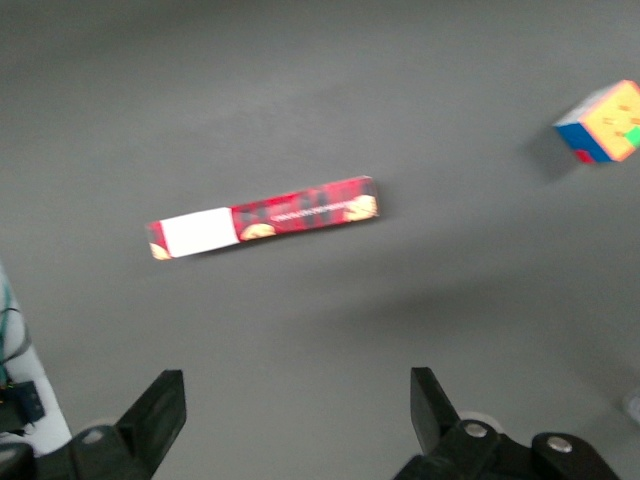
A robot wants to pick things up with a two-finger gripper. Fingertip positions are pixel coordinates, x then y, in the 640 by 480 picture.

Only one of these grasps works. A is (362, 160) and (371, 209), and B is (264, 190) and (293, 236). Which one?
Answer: B

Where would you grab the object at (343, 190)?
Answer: [[257, 190], [270, 242]]

